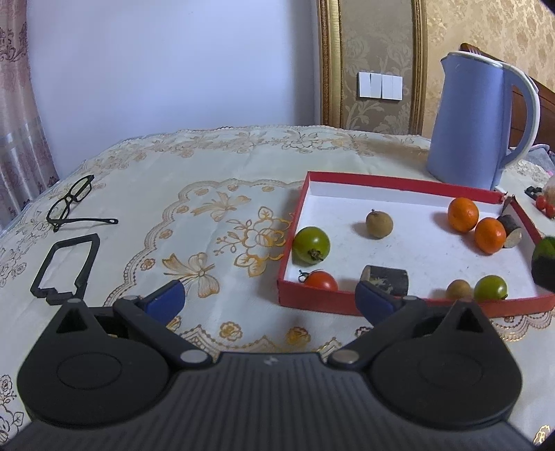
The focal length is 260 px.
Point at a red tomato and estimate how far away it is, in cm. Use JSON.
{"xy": [318, 279], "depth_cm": 19.3}
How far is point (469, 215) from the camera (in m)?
0.237
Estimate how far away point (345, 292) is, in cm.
17.2
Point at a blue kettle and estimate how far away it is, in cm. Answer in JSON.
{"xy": [469, 146], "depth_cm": 30.5}
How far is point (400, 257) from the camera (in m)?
0.237
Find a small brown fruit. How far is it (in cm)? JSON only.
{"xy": [378, 221], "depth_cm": 25.1}
